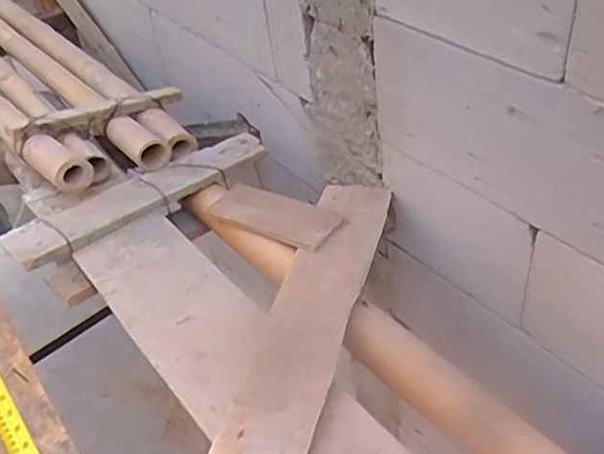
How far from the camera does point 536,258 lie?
765 millimetres

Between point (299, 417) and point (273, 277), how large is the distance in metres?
0.281

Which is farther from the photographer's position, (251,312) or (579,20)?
(251,312)

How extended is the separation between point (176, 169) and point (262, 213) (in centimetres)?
17.7

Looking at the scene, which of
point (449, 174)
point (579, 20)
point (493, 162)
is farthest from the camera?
point (449, 174)

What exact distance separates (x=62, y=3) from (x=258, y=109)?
3.345 feet

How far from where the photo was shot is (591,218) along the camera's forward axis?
65.6 cm

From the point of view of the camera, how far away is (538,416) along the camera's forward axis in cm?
89.7

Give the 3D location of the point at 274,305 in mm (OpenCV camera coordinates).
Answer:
(-32, 97, 773)

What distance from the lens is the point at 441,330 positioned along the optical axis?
3.397 feet

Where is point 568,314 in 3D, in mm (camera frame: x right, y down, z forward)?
(348, 115, 768)

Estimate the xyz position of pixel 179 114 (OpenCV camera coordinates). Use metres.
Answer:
(-0.291, -0.271, 1.515)

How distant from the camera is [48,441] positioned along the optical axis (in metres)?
0.750

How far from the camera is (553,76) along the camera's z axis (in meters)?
0.610

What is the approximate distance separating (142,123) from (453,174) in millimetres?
585

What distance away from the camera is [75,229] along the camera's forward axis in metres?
0.910

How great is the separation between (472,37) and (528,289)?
1.141ft

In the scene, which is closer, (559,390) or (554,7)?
(554,7)

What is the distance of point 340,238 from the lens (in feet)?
2.832

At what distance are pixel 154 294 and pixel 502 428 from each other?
46.6cm

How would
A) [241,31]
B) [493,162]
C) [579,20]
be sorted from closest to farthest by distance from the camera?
[579,20], [493,162], [241,31]

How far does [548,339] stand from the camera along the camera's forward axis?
2.697 feet

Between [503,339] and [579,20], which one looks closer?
[579,20]
